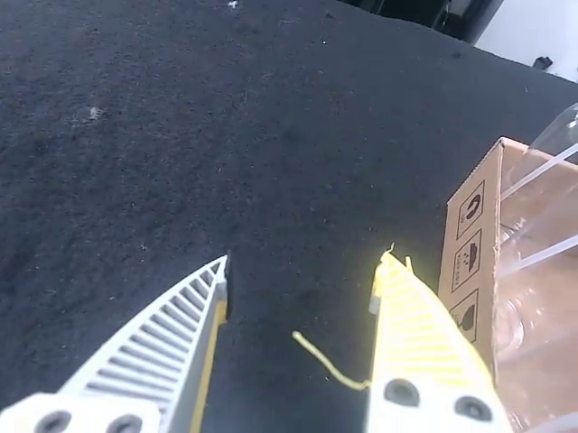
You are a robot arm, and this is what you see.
I want to know how far the point at (70, 126) is from the camera.
Answer: 21.6 centimetres
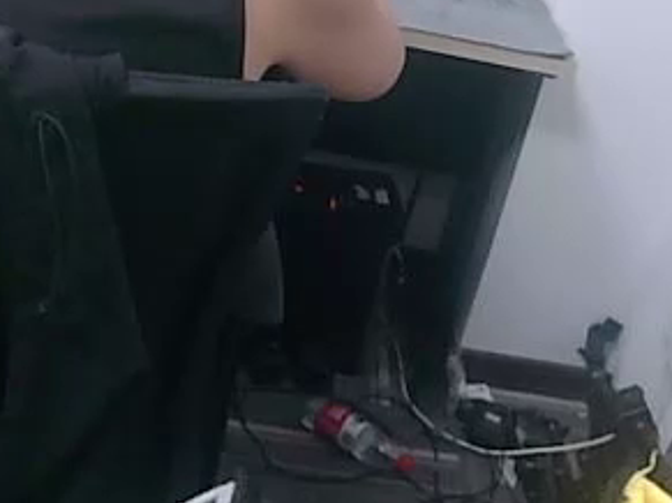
I want to know how far the point at (525, 139) is from the camera.
Answer: 157.1 centimetres
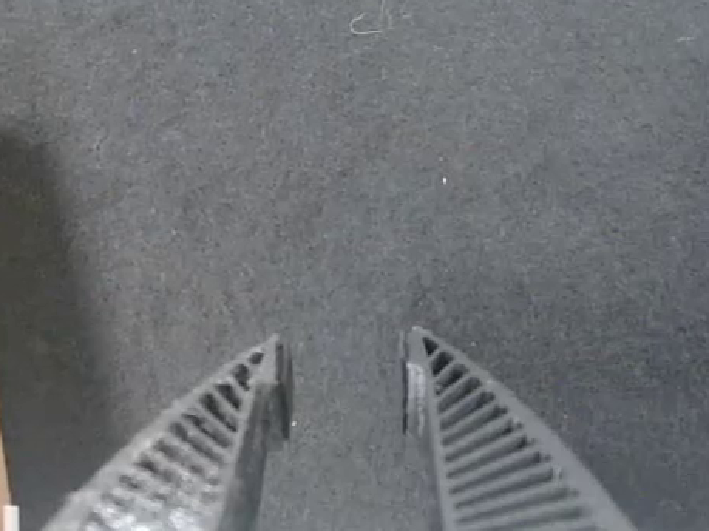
I want to know how far the point at (697, 159) is from the camera.
Answer: 21.1 centimetres
